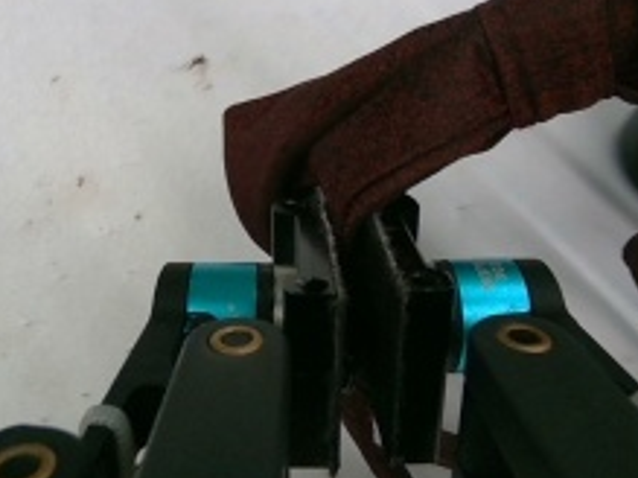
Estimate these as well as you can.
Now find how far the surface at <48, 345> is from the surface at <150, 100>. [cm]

Measured in 3D, the distance from the surface at <150, 100> to the surface at <48, 345> is 7.5 centimetres.

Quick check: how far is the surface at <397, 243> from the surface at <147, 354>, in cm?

distance from the surface at <397, 243> to the surface at <147, 354> is roughly 3.8 centimetres

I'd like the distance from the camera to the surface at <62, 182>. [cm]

In camera coordinates, the surface at <62, 182> has a depth of 17.2 centimetres.

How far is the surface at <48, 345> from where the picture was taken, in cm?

The range from the camera to the surface at <48, 345> is 15.6 centimetres.

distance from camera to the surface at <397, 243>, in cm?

The depth of the surface at <397, 243> is 9.2 centimetres.

